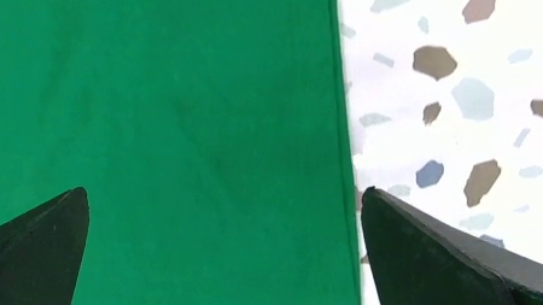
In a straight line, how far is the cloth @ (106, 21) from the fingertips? approximately 14.7 cm
